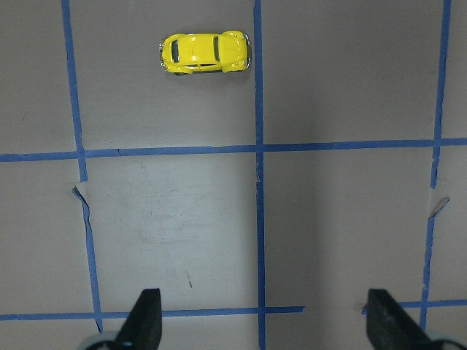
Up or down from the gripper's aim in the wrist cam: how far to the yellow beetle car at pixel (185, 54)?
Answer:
up: 0.178 metres
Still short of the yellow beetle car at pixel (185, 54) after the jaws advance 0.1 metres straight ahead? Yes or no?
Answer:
yes
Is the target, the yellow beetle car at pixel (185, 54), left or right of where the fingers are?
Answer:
left
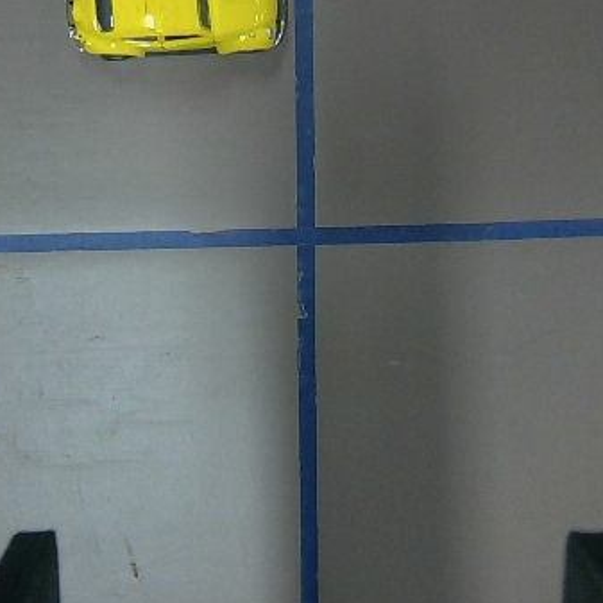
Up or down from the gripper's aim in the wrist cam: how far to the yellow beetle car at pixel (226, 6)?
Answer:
up: 0.155 metres
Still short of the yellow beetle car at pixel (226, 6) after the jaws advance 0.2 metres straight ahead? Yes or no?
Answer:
yes
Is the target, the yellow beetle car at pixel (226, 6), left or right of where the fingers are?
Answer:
left
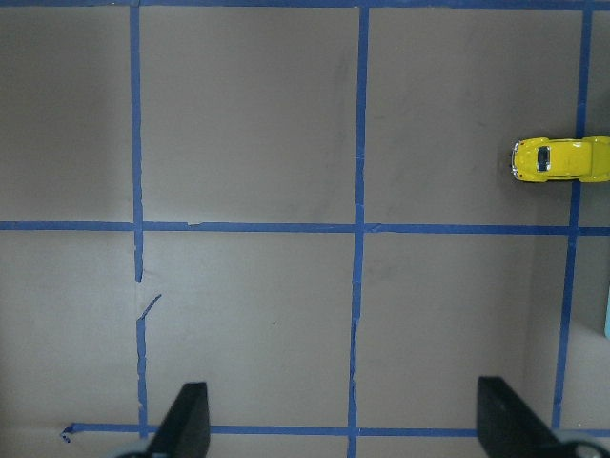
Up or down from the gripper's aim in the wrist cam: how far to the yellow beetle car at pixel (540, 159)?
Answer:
up: 0.102 metres
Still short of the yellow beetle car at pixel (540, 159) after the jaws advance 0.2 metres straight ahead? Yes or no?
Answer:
yes
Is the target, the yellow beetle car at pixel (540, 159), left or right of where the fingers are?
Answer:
right
